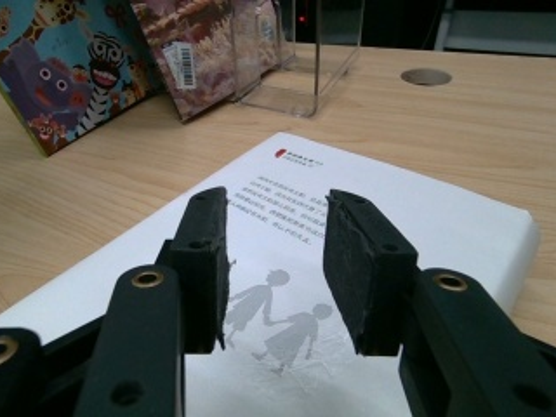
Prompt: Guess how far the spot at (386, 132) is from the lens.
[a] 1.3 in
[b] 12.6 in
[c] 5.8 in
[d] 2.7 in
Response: b

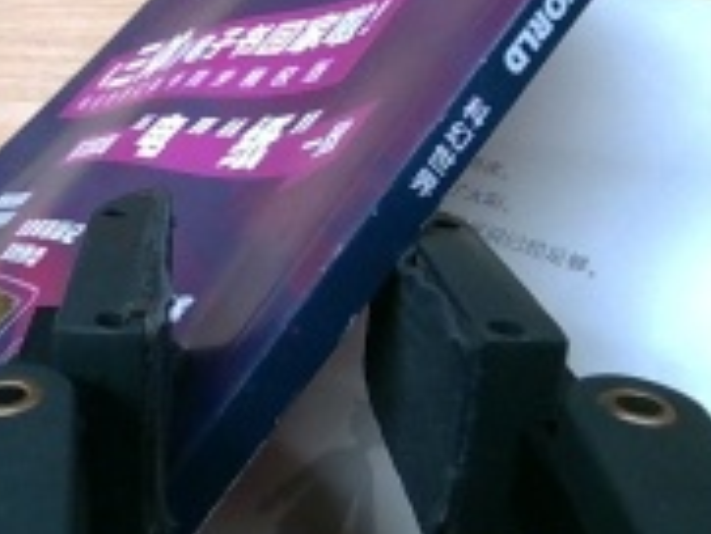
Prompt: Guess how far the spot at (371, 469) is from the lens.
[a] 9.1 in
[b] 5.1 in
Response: b

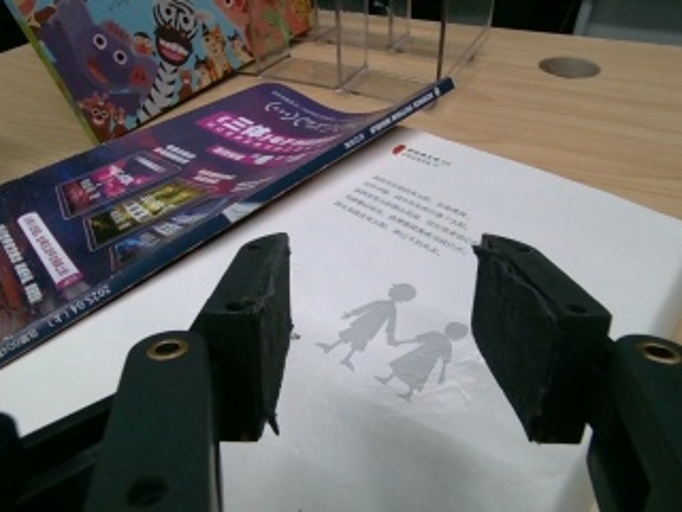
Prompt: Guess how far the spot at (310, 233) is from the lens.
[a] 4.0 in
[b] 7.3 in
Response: b

